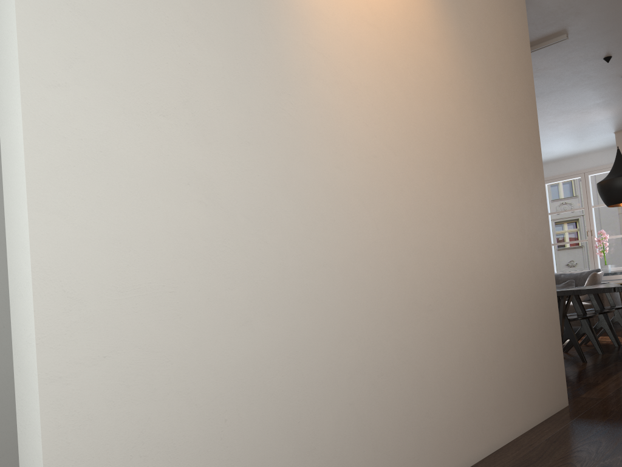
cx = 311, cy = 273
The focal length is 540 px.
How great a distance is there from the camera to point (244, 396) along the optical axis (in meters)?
1.48

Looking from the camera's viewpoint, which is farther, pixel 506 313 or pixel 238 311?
pixel 506 313

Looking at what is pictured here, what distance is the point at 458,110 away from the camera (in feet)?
8.56

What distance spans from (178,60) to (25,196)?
0.56 meters

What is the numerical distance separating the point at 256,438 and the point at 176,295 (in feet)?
1.52

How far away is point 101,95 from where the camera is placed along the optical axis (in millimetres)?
1251

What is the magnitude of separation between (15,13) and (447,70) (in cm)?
196

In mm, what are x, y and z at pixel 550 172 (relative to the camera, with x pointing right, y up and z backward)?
(4082, 1722, -9174)

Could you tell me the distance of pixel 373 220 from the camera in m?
2.00

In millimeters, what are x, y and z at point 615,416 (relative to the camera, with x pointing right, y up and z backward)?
(1685, -791, -2978)

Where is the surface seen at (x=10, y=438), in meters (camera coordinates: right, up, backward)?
(-1.09, -0.60, -1.95)

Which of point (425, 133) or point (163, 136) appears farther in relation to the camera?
point (425, 133)

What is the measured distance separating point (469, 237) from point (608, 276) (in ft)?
22.7

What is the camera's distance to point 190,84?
56.8 inches

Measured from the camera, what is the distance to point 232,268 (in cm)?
149

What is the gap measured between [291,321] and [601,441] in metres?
1.83

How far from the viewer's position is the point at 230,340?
1.46 metres

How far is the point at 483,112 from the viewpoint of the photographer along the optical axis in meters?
2.82

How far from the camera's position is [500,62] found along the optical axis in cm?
306

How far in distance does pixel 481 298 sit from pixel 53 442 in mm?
2032

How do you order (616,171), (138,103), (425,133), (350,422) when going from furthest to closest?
(616,171), (425,133), (350,422), (138,103)

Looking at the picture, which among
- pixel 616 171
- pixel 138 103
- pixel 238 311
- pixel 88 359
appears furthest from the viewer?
pixel 616 171

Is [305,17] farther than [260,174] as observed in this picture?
Yes
